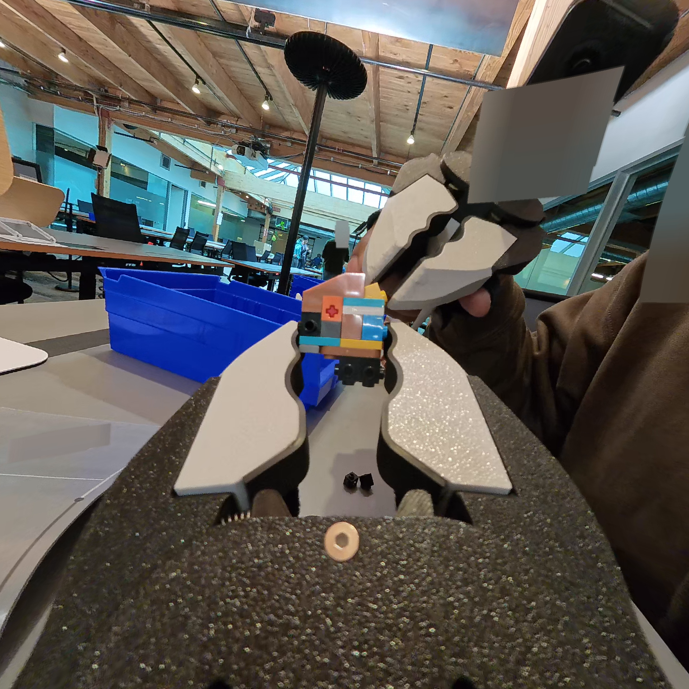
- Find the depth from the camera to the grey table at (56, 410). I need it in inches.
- Roughly 9.6 in from the viewpoint.
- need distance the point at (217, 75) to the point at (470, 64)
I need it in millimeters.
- Just about 3564 mm.
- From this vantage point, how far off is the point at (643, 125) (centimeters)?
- 237.3 cm, roughly.
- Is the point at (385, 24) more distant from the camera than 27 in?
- yes
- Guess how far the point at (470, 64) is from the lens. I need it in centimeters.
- Close to 311.8 cm.
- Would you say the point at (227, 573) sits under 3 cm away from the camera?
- no
